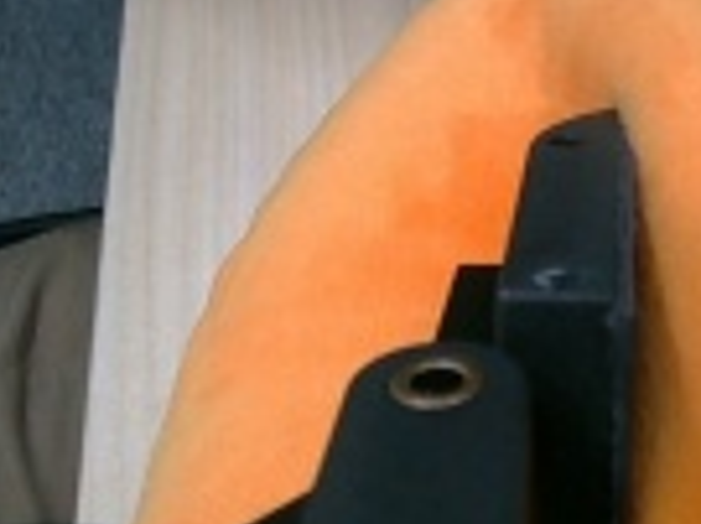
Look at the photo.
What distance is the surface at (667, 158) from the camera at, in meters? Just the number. 0.09
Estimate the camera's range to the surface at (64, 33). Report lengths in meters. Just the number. 1.30
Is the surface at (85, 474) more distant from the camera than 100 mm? yes
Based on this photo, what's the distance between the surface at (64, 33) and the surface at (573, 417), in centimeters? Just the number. 129
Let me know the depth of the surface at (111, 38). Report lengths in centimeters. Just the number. 128
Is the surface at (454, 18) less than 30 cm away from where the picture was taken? yes
